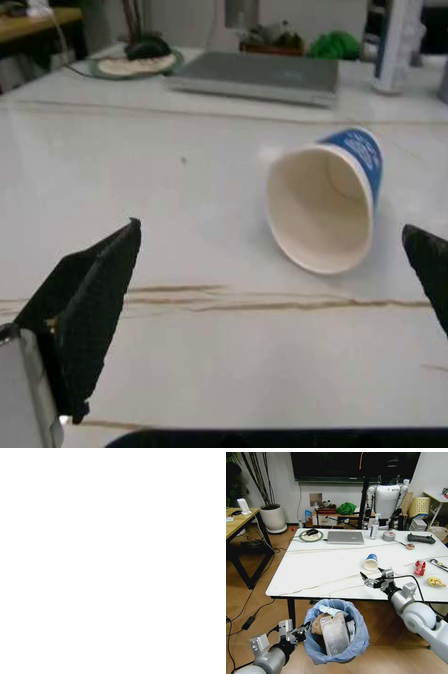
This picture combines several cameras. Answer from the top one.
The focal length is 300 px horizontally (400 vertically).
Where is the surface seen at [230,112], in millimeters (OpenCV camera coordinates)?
(11, -137, 499)

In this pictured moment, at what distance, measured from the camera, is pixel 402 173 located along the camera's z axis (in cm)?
35.5

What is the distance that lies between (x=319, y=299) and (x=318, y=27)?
2.235 meters

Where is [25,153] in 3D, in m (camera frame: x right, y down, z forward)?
(-0.279, -0.074, 0.438)

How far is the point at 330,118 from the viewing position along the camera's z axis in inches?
18.26

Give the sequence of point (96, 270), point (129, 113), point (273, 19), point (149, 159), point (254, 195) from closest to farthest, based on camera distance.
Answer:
point (96, 270), point (254, 195), point (149, 159), point (129, 113), point (273, 19)

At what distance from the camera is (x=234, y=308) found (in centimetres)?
24.2

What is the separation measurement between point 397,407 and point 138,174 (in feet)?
1.057

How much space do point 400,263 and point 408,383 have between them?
3.67 inches

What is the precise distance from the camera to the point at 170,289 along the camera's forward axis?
0.852 ft

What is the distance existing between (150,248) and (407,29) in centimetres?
48.0

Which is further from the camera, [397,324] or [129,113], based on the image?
[129,113]

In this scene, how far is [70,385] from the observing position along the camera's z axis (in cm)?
7.5

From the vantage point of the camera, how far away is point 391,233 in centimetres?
28.7

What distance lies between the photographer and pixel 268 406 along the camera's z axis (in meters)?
0.191

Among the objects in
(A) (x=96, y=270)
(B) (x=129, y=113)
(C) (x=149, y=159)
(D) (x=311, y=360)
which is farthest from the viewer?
(B) (x=129, y=113)

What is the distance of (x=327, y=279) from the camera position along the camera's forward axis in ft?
0.838

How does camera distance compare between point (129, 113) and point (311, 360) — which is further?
point (129, 113)

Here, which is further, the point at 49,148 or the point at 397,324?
the point at 49,148

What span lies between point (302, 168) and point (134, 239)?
16.9 centimetres

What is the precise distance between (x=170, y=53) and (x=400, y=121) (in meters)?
0.538

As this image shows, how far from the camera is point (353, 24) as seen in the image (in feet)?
6.641

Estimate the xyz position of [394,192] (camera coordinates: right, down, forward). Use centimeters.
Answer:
(19.3, -2.7, 33.2)
